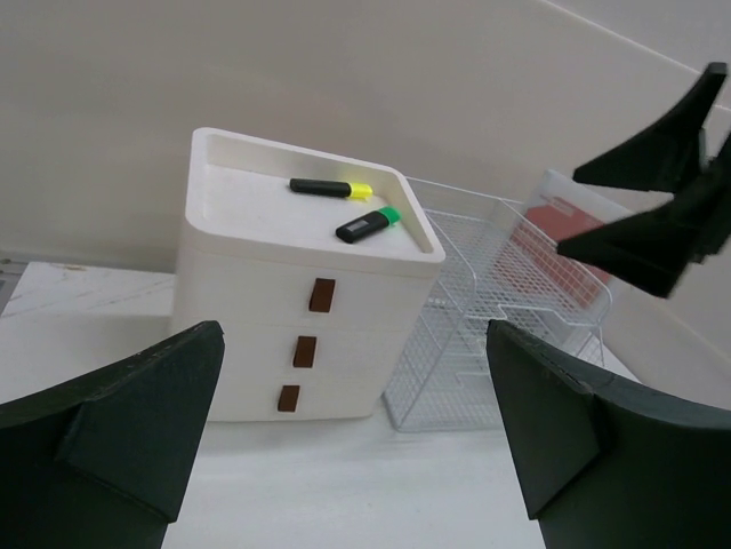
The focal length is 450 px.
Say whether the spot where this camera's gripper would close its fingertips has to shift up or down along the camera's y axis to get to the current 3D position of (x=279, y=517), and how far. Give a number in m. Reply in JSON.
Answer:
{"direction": "down", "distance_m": 0.226}

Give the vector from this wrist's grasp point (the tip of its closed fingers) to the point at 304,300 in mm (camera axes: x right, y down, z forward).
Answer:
(-58, 3, 295)

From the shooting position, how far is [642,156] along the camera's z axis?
34.6 centimetres

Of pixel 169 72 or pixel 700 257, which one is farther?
pixel 169 72

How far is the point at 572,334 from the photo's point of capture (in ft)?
2.28

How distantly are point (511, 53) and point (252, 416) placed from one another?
2.140 feet

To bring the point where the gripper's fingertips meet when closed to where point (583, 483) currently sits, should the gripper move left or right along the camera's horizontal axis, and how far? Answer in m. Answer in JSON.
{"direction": "right", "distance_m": 0.046}

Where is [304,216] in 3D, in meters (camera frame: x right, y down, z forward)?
(-0.070, -0.070, 0.485)

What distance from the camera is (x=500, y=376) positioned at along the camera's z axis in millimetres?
134

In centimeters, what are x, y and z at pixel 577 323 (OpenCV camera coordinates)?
(32.0, 6.4, 68.1)

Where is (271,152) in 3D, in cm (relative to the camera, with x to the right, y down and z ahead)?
(-11.6, -15.3, 53.1)

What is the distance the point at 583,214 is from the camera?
716 millimetres

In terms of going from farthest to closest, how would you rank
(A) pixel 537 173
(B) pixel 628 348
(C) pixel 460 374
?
(B) pixel 628 348 > (A) pixel 537 173 > (C) pixel 460 374

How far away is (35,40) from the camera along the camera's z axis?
530mm

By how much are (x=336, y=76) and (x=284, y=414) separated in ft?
1.55

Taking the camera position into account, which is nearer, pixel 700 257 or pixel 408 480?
pixel 700 257

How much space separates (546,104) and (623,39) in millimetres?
154

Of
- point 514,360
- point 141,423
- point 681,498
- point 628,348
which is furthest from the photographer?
point 628,348

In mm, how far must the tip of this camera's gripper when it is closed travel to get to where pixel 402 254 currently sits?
312

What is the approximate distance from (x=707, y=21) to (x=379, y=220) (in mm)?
729

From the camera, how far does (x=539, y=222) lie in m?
0.78

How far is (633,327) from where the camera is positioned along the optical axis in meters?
0.94

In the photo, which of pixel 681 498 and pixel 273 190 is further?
pixel 273 190

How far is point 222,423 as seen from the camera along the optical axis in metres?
0.52

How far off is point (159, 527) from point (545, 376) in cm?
9.8

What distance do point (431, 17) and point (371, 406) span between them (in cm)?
54.9

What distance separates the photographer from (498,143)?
2.567ft
